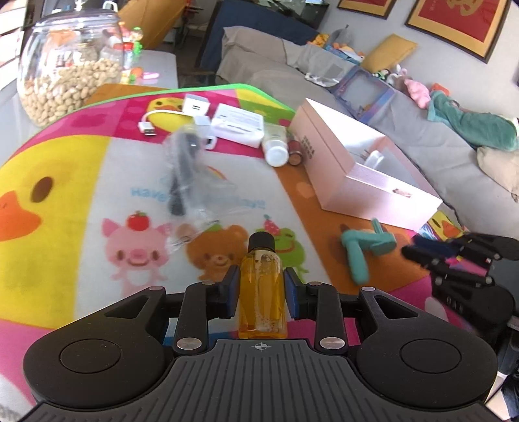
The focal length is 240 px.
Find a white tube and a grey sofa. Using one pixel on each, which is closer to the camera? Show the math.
White tube: at (276, 146), depth ≈ 28.1 cm
Grey sofa: at (270, 73), depth ≈ 116.0 cm
Depths: 28.1 < 116.0
Closer to the camera: white tube
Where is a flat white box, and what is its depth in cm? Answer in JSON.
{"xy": [238, 125], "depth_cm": 29.0}
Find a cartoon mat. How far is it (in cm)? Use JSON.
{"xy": [65, 162], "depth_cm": 16.9}
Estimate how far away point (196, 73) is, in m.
1.54
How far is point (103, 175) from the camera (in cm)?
18.0
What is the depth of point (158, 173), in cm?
20.9
